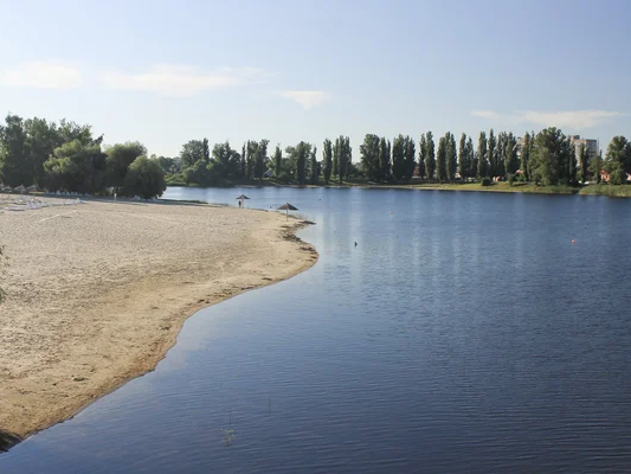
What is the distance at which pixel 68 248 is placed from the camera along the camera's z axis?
41318 mm

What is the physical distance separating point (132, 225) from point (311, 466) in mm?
47237

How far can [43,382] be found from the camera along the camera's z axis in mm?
18299

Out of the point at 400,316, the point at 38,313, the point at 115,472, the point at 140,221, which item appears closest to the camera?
the point at 115,472

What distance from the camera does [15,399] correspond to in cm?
1694

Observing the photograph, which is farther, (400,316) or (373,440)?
(400,316)

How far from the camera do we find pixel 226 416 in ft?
57.2

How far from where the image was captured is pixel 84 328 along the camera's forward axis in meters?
23.6

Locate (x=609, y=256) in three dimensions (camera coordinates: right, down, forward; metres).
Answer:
(23.04, 1.53, 52.12)

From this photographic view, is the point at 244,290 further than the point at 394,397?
Yes

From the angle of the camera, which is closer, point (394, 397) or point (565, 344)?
point (394, 397)

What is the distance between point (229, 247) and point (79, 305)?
893 inches

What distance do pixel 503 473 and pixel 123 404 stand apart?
9924 millimetres

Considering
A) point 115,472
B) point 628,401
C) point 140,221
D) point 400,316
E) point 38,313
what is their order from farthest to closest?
1. point 140,221
2. point 400,316
3. point 38,313
4. point 628,401
5. point 115,472

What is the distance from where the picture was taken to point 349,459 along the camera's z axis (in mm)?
15176

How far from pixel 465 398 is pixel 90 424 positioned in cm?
1024

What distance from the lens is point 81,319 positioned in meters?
24.8

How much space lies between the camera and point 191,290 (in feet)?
106

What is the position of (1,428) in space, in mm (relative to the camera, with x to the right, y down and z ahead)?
(-7316, 4459, 15548)

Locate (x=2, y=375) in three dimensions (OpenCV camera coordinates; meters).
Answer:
(-8.54, 3.77, 18.21)

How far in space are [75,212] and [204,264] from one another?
34.4 metres

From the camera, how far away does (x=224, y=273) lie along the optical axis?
38.1 meters

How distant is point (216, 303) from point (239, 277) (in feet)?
21.2
